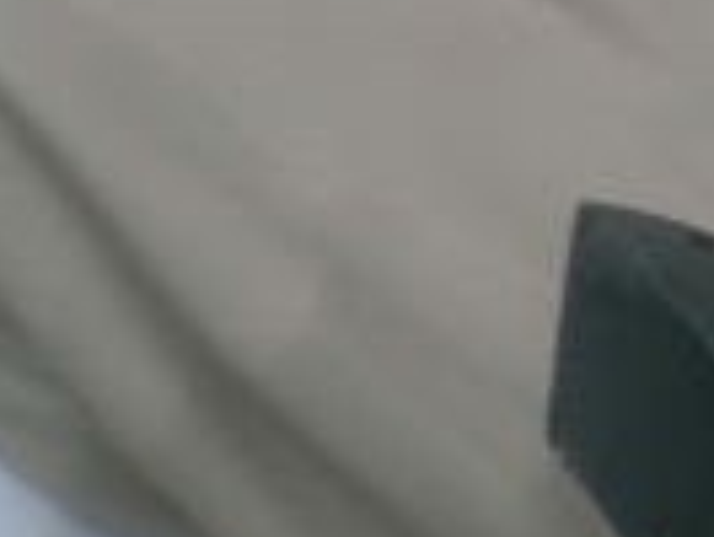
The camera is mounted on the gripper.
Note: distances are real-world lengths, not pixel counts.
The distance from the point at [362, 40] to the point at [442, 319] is 5.3 cm.
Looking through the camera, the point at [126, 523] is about 14.7 cm away.
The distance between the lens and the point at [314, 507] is 14.9 cm.
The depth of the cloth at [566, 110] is 19.9 cm.
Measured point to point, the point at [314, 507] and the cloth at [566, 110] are 8.4 cm apart.
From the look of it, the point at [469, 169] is 18.8 cm from the camera.
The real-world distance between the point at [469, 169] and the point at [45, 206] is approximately 6.6 cm.
